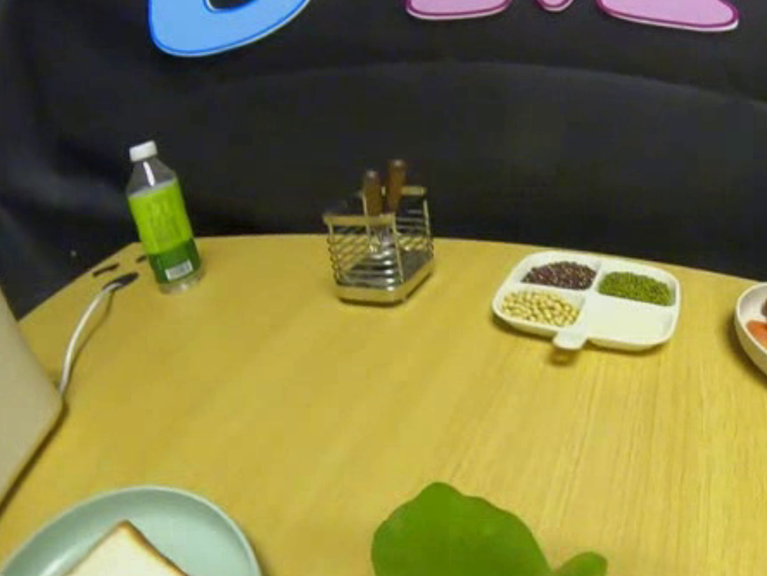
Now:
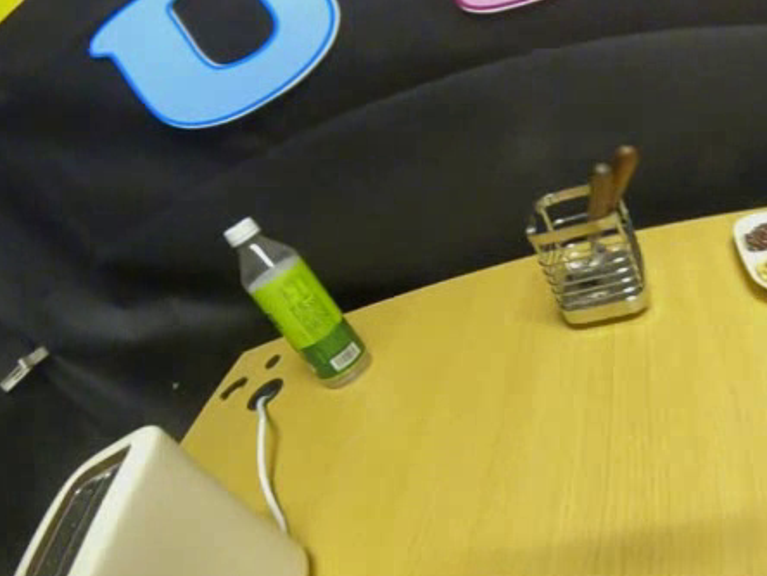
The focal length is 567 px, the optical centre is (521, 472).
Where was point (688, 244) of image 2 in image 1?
[479, 261]
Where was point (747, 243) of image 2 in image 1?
[524, 273]
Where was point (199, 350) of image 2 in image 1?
[101, 230]
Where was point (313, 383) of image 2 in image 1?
[153, 284]
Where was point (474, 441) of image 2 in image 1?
[210, 366]
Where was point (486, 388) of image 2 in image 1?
[249, 329]
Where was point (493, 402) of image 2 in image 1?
[244, 341]
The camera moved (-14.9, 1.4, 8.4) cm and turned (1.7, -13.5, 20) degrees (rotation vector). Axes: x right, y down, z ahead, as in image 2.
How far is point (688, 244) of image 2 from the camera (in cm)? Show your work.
Match in image 1: (479, 261)
Lens distortion: too large to triangulate
Estimated depth ≈ 49.7 cm
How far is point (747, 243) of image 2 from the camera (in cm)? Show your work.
Match in image 1: (524, 273)
Lens distortion: too large to triangulate
Estimated depth ≈ 43.7 cm
